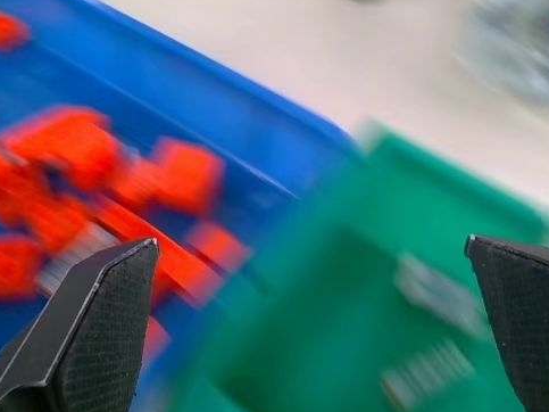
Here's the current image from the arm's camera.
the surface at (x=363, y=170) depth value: 24 centimetres.
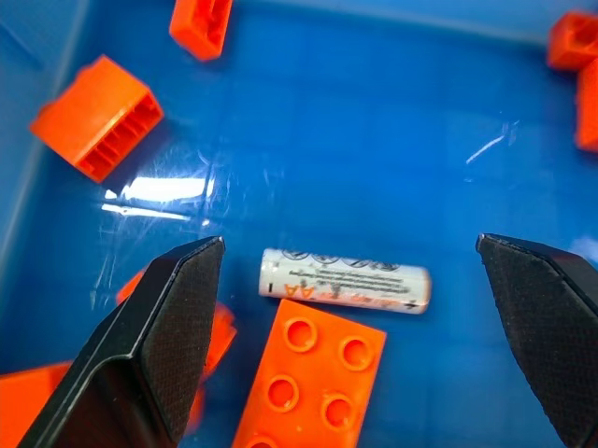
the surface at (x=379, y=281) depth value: 11 centimetres.
